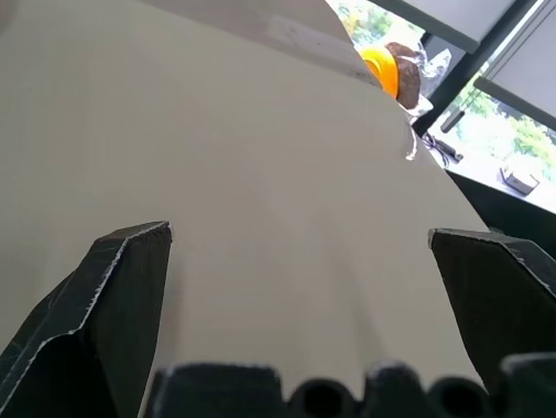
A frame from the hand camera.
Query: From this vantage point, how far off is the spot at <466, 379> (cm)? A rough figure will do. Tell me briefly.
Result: The camera is separated from the spot at <466, 379> by 5 centimeters.
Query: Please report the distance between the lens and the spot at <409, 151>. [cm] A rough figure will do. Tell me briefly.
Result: Along the camera's viewing axis, the spot at <409, 151> is 32 centimeters out.
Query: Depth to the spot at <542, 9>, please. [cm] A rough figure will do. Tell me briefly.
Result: The camera sees the spot at <542, 9> at a depth of 92 centimeters.
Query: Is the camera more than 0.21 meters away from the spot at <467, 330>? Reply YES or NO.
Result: NO
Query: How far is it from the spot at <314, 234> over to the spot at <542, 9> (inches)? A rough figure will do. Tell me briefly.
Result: Straight-line distance, the spot at <314, 234> to the spot at <542, 9>: 40 inches.
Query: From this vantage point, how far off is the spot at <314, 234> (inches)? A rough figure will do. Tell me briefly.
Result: From the viewpoint of this photo, the spot at <314, 234> is 8 inches away.
